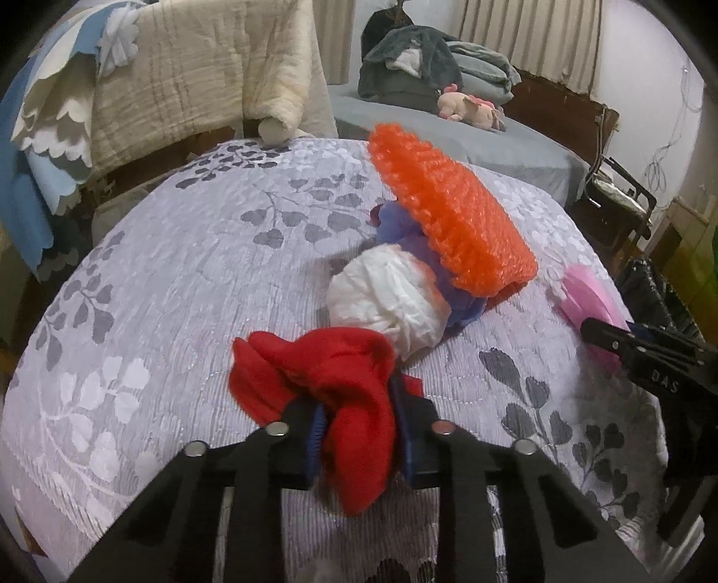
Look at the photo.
Of the white crumpled ball at (386, 301) and the grey leaf-print quilt at (180, 292), the one sitting further away is the grey leaf-print quilt.
The z-distance from the camera to the blue wad at (462, 305) is 0.134 meters.
The front-to-back separation from the crumpled red cloth at (323, 363) back to the surface at (297, 167) is 0.196 meters.
